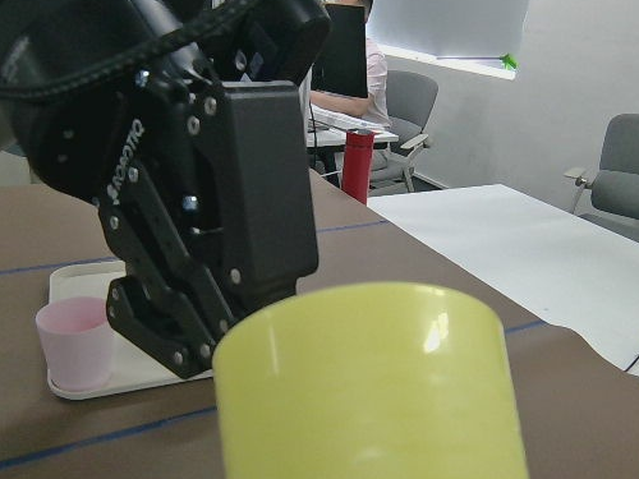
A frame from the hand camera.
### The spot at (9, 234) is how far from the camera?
roughly 97.6cm

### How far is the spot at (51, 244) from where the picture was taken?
roughly 95.7cm

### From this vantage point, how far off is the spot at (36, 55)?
roughly 20.6cm

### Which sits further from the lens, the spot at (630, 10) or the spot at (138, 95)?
the spot at (630, 10)

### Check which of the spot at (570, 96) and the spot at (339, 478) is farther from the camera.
the spot at (570, 96)

